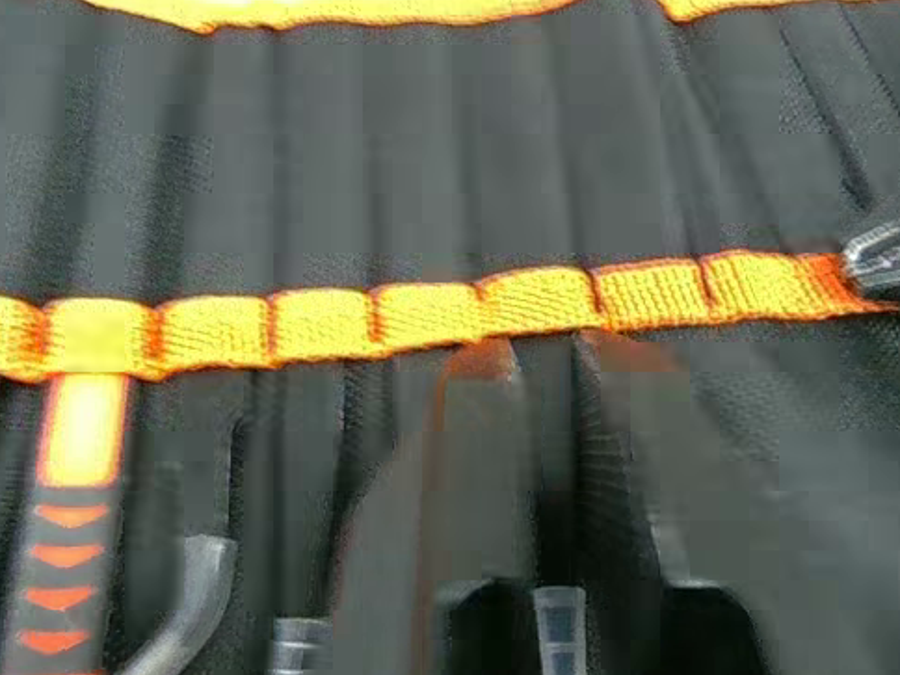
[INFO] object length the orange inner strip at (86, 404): 1.4 centimetres
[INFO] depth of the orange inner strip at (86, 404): 9.3 centimetres
